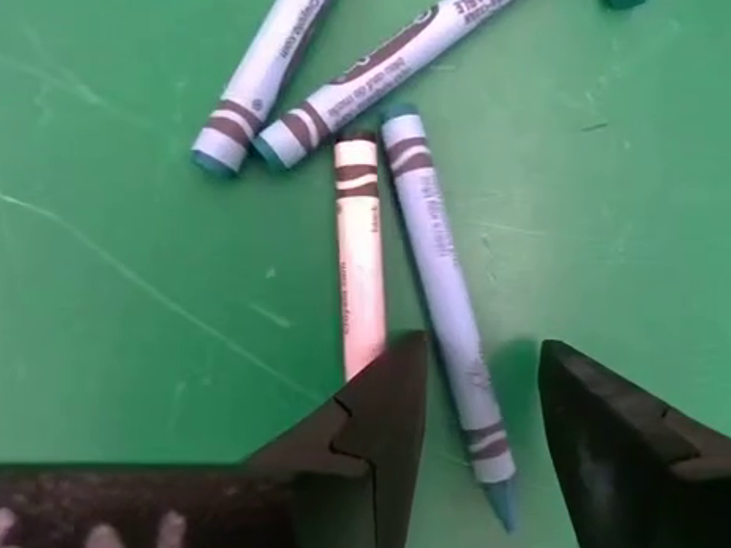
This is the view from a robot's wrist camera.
gripper axis vs the teal crayon at (447, 310): inside 1 inch?
a) Yes b) No
Answer: a) Yes
Compute the lateral displacement of the pale pink crayon at (357, 251) from the center of the fingertips.
a) 1.0 inches to the left b) 1.0 inches to the right
Answer: a) 1.0 inches to the left
How much up or down, in end-effector terms, separates the jaws' aim from the pale pink crayon at (357, 251)?
a) 0.9 inches down b) 0.9 inches up
Answer: b) 0.9 inches up
